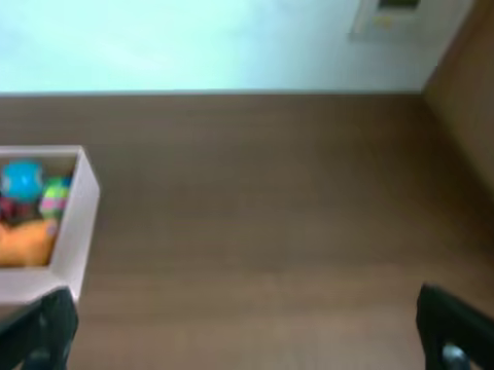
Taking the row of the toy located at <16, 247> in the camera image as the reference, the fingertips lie below it.
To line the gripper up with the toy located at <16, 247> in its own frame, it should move 267 mm left and 165 mm down.
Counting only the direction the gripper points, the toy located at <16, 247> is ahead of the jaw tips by 258 mm.
